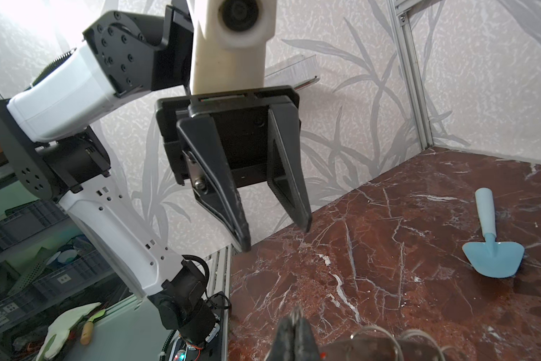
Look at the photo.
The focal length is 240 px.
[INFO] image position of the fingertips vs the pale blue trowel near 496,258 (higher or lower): lower
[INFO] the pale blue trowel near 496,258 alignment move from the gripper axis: 0.31 m right, 0.16 m down
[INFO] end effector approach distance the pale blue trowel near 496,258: 0.21 m
